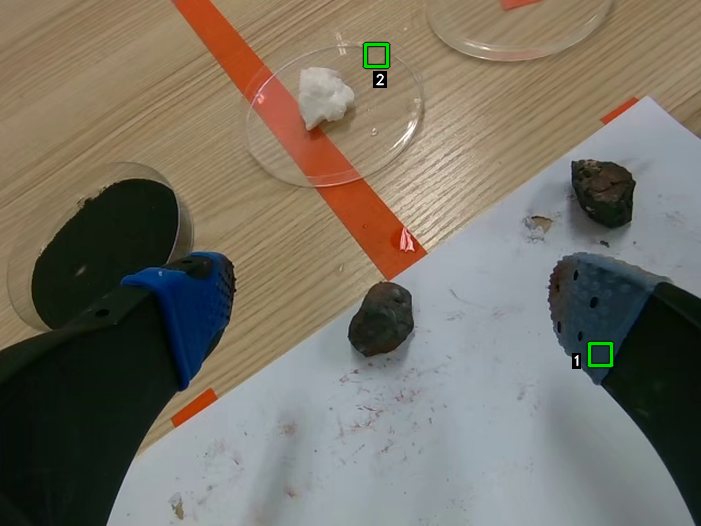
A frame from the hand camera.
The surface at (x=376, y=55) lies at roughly 22.5 centimeters from the camera.
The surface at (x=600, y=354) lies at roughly 9.5 centimeters from the camera.
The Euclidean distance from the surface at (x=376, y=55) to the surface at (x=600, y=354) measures 19.0 centimeters.
